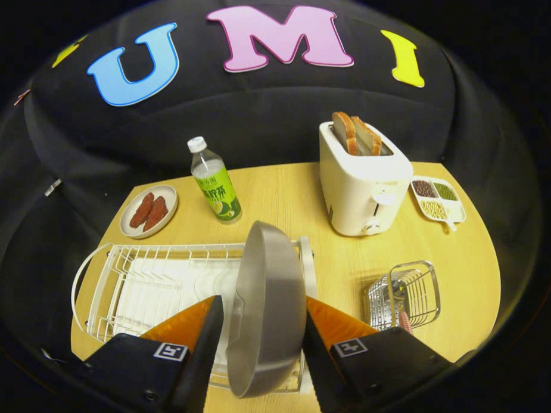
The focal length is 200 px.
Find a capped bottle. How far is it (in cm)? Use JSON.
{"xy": [217, 182], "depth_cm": 32.1}
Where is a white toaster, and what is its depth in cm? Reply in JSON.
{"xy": [363, 182], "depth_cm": 22.6}
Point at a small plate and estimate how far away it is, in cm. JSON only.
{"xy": [149, 211], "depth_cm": 47.3}
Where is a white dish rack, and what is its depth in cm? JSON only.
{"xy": [157, 289], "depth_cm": 32.3}
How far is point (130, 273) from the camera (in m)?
0.35
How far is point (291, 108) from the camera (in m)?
0.44
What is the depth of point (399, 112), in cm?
40.3
